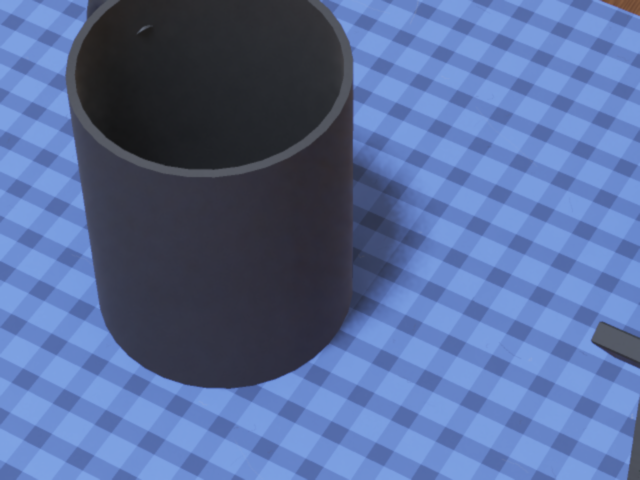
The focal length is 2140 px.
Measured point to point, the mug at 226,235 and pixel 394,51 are 7.4 in apart.
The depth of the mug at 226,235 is 26.5 in.
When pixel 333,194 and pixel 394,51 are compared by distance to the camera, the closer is pixel 333,194.
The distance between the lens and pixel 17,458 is 28.4 in.
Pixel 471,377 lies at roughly 29.1 in from the camera.
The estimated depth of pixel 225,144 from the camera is 30.4 in.
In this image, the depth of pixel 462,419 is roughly 28.7 in.
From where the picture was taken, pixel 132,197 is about 26.3 in away.
